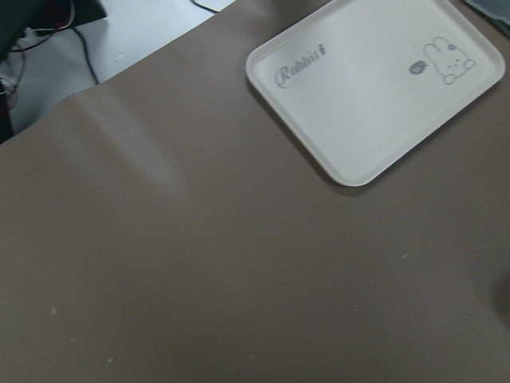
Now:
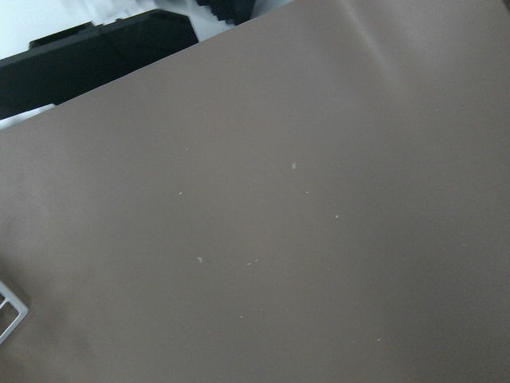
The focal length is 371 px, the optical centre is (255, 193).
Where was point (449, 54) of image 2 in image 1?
[153, 168]
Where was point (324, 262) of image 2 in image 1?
out of view
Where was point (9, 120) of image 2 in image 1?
out of view
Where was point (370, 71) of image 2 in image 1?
[69, 205]
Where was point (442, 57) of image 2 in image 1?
[147, 173]
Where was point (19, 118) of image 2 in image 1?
out of view
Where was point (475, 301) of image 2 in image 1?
out of view
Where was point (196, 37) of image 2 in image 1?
out of view
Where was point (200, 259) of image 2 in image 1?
out of view
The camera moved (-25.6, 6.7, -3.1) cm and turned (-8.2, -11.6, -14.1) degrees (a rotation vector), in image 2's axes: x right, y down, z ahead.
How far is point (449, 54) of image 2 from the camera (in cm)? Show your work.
Match in image 1: (153, 168)
Lens distortion: small
With the camera's turn undone = (153, 168) rotated by (8.2, 11.6, 14.1) degrees = (244, 101)
Parallax in x = 244 - 449 = -205 px
Pixels from centre = 244 - 255 = -11 px
Depth = (focal length × move right - pixels from centre × move ahead) / parallax = (371 × (-25.6) - (-11) × (-3.1)) / (-205) = (-9497.6 - 34.1) / (-205) = -9531.7 / (-205) = 46.5 cm
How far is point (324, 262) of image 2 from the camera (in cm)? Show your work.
Match in image 1: out of view, so can't triangulate
Depth ≈ 44.4 cm
